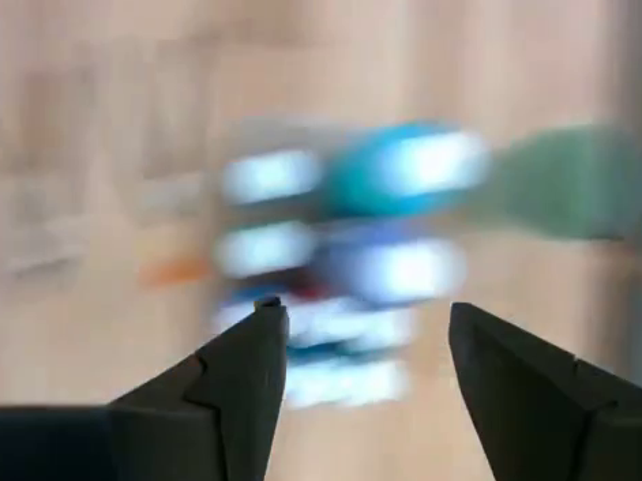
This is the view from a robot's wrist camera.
What's the camera's distance to pixel (529, 127)? Give it in mm.
approx. 406 mm
Tell me the distance from the viewpoint to pixel (310, 76). Give it in mm.
approx. 352 mm
What's the distance to pixel (327, 432) from the camera position? Give it in mm.
approx. 372 mm
Depth reading at pixel (367, 451)? Give it in mm.
approx. 383 mm
Which one is closer to the lens, pixel (619, 374) or pixel (173, 311), in this image?
pixel (173, 311)
So how far away from us is pixel (323, 409) in this picture? Give it in mm.
approx. 370 mm
